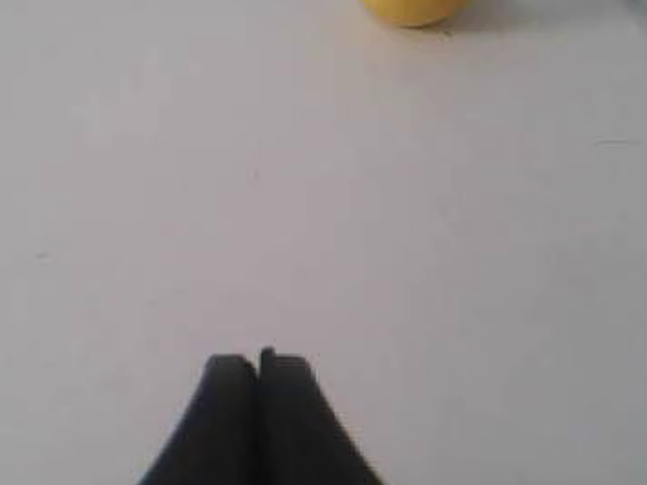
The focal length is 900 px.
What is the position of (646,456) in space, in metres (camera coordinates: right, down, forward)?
(0.086, 0.057, 0.256)

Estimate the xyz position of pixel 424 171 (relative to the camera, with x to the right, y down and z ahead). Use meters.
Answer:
(0.038, -0.027, 0.342)

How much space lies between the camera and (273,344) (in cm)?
28.5

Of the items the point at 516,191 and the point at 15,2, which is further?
the point at 15,2

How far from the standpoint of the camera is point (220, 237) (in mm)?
321

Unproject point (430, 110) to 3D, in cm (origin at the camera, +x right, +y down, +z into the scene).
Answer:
(4.3, -5.4, 36.8)

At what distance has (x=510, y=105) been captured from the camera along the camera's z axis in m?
0.369

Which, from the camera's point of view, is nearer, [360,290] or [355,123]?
[360,290]

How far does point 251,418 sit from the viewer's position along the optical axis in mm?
98

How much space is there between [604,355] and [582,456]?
0.120ft

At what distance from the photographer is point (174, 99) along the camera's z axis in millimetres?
382

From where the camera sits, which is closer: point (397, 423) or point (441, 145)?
point (397, 423)

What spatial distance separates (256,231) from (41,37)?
0.581ft

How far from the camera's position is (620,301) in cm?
29.5

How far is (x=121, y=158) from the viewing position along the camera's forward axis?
0.354 meters

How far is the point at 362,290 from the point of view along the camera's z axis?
0.301 m

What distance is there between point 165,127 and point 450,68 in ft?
0.408

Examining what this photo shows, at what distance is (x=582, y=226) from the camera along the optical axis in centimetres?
32.0

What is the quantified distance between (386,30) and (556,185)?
0.122 metres

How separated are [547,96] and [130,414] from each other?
0.694ft

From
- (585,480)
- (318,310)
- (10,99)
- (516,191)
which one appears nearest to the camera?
(585,480)

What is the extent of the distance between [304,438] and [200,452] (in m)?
0.011

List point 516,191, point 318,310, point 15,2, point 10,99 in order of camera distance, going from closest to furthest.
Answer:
1. point 318,310
2. point 516,191
3. point 10,99
4. point 15,2
